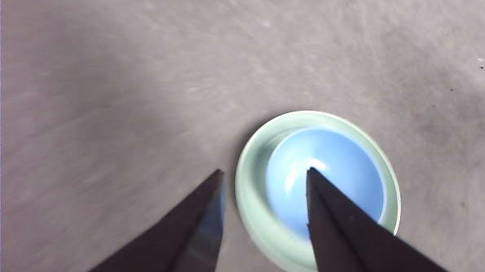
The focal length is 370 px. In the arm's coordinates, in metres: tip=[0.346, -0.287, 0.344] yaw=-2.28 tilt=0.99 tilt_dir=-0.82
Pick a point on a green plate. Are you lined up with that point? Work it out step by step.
Green plate: pixel (283, 247)
Spot straight below the gripper: below the picture
Error right in the picture ≈ 0.070 m
Error up in the picture ≈ 0.051 m
Picture right, in the arm's axes = (cos(yaw), sin(yaw)) = (cos(-2.28), sin(-2.28)) = (-0.651, -0.759)
Picture up, in the arm's axes = (-sin(yaw), cos(yaw)) = (0.759, -0.651)
Move = error right * picture right + error up * picture up = 0.070 * (-0.651, -0.759) + 0.051 * (0.759, -0.651) = (-0.007, -0.086) m
Goal = tip + move = (0.346, -0.287) + (-0.007, -0.086) = (0.339, -0.373) m
Distance to move = sqrt((-0.007)^2 + (-0.086)^2) = 0.086 m
Lined up (within 0.02 m)? 0.086 >= 0.02, so no
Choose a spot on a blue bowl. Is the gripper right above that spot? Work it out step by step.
Blue bowl: pixel (324, 149)
Spot straight below the gripper: below the picture
Error right in the picture ≈ 0.119 m
Error up in the picture ≈ 0.159 m
Picture right, in the arm's axes = (cos(yaw), sin(yaw)) = (cos(-2.28), sin(-2.28)) = (-0.651, -0.759)
Picture up, in the arm's axes = (-sin(yaw), cos(yaw)) = (0.759, -0.651)
Move = error right * picture right + error up * picture up = 0.119 * (-0.651, -0.759) + 0.159 * (0.759, -0.651) = (0.043, -0.194) m
Goal = tip + move = (0.346, -0.287) + (0.043, -0.194) = (0.389, -0.481) m
Distance to move = sqrt(0.043^2 + (-0.194)^2) = 0.199 m
Lined up (within 0.02 m)? 0.199 >= 0.02, so no
